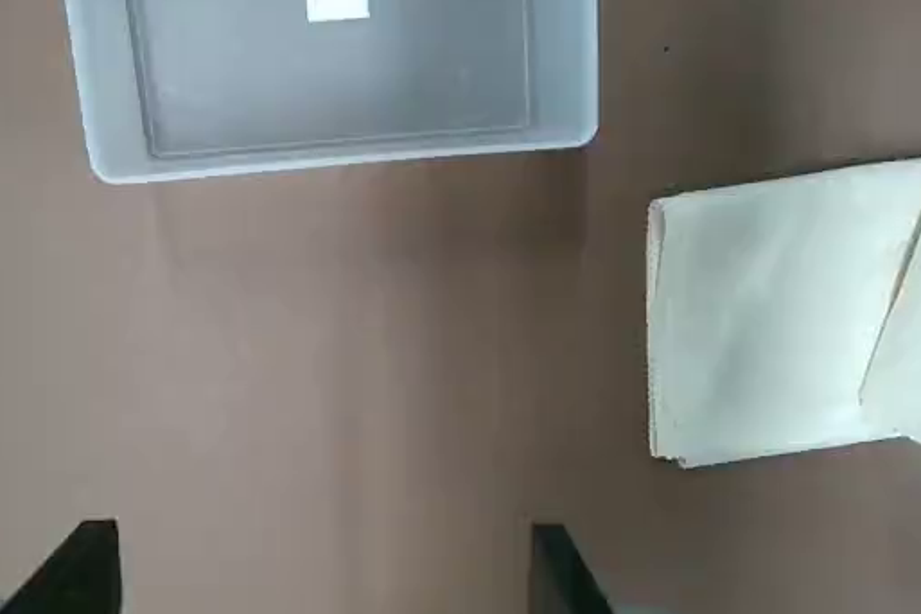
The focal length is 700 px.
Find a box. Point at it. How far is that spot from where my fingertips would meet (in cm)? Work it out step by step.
Where the fingertips would meet: pixel (328, 534), depth ~ 15.6 cm
Box: pixel (327, 153), depth ~ 48.7 cm
Forward = object depth - fingertip depth = 48.7 - 15.6 = 33.1 cm
Right of the fingertips ~ -1.8 cm
Down from the fingertips ~ -15.8 cm
Straight-line distance = sqrt(forward**2 + right**2 + down**2) = sqrt(33.1**2 + (-1.8)**2 + (-15.8)**2) = 36.7 cm
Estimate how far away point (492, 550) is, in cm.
62.3
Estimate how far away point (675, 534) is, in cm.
62.9
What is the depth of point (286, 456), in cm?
59.2
